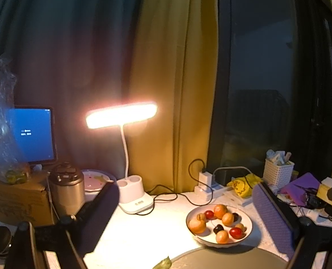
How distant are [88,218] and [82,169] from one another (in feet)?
1.765

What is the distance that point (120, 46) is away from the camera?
45.4 cm

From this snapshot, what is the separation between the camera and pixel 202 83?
19.49 inches

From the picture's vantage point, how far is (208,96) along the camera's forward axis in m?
0.501

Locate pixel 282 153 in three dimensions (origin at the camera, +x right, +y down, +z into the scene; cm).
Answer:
(47.2, 7.7, 59.3)

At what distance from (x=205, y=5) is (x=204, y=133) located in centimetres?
41.7

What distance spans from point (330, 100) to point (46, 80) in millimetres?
1435

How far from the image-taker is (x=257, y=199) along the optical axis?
99 mm

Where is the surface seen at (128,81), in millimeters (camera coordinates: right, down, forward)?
(-114, -155, 492)

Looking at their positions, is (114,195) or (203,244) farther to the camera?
(203,244)

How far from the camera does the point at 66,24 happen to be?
1.284ft

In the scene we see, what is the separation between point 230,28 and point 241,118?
38.7 centimetres

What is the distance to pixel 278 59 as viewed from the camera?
2.373 feet

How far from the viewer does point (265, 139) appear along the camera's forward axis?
0.785m

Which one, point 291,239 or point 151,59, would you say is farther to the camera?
point 151,59

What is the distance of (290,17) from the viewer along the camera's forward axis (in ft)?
2.393

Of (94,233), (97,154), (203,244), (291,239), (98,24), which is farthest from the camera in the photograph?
(97,154)

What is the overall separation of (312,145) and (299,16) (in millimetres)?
983

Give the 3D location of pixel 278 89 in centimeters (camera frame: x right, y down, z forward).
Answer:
(58.3, -24.3, 75.9)

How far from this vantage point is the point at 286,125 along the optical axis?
0.844 meters

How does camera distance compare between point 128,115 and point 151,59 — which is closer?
point 128,115

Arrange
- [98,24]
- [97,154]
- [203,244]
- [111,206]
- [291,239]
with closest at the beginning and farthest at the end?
[291,239] < [111,206] < [203,244] < [98,24] < [97,154]

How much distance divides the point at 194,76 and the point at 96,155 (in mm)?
402
